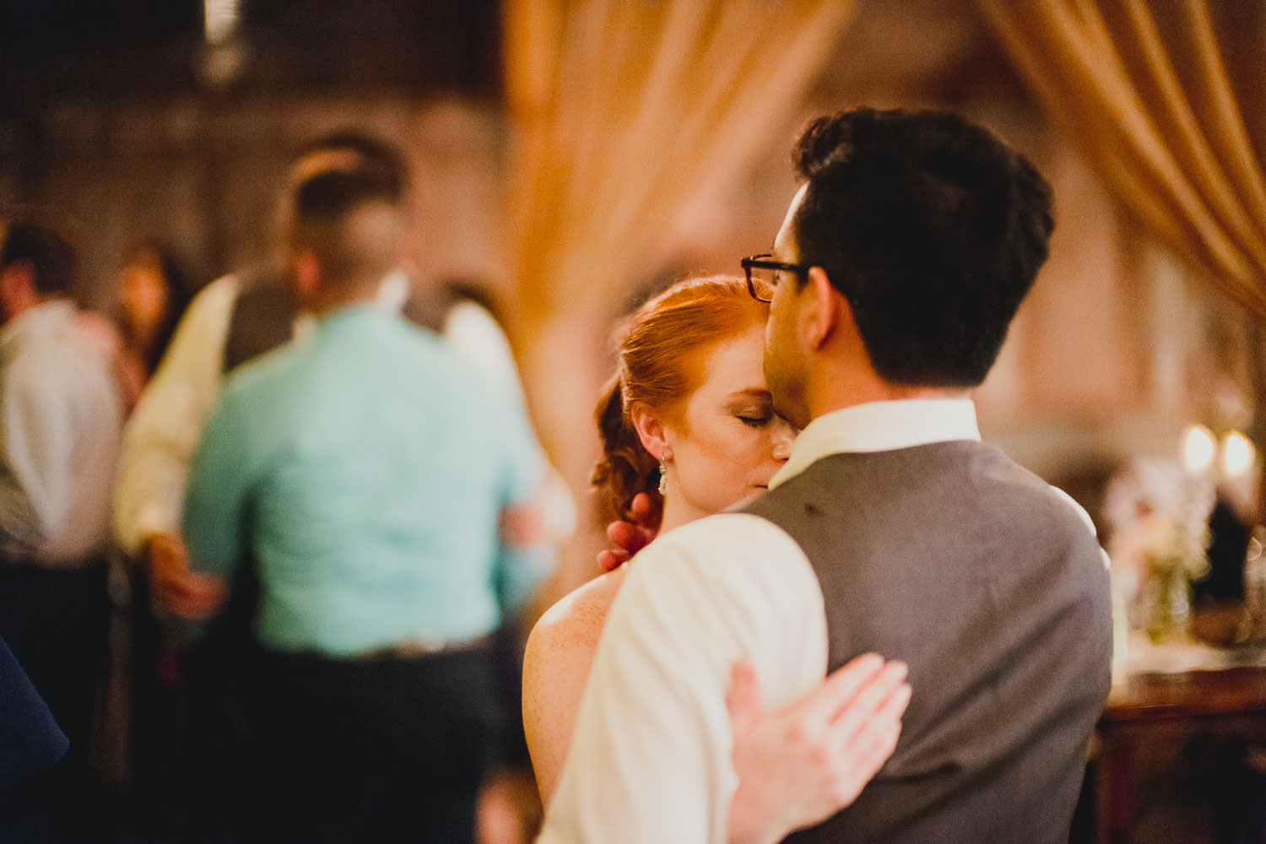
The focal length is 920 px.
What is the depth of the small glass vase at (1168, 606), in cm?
257.4
